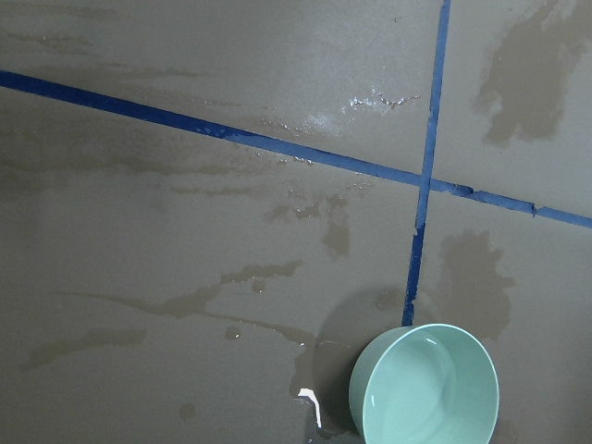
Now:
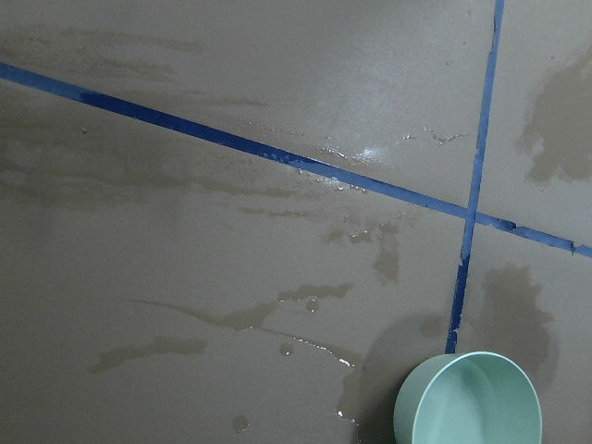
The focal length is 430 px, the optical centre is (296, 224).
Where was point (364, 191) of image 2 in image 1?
[310, 162]
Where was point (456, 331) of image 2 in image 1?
[413, 303]
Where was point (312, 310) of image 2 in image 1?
[259, 291]
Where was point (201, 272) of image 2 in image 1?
[134, 259]
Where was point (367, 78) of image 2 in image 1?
[308, 40]
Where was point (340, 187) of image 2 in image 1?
[284, 160]
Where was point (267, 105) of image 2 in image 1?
[197, 75]
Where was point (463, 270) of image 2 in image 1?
[419, 240]
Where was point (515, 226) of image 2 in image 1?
[473, 191]
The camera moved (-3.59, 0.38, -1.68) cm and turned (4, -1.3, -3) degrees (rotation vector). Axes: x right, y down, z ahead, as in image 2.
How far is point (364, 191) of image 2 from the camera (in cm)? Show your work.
Same point in image 1: (310, 162)
Lens distortion: small
With the camera's turn undone = (310, 162) rotated by (-4, 1.3, 3) degrees = (322, 193)
Shift in x = 322 - 364 = -42 px
Pixels from centre = 322 - 296 = 26 px
Depth = (focal length * move right - pixels from centre * move ahead) / shift = (430 * (-3.59) - 26 * (-1.68)) / (-42) = (-1543.7 - (-43.68)) / (-42) = -1500.02 / (-42) = 35.7 cm
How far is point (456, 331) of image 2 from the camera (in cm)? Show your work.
Same point in image 1: (413, 303)
Lens distortion: small
With the camera's turn undone = (413, 303) rotated by (-4, 1.3, 3) degrees = (420, 342)
Shift in x = 420 - 456 = -36 px
Pixels from centre = 420 - 296 = 124 px
Depth = (focal length * move right - pixels from centre * move ahead) / shift = (430 * (-3.59) - 124 * (-1.68)) / (-36) = (-1543.7 - (-208.32)) / (-36) = -1335.38 / (-36) = 37.1 cm
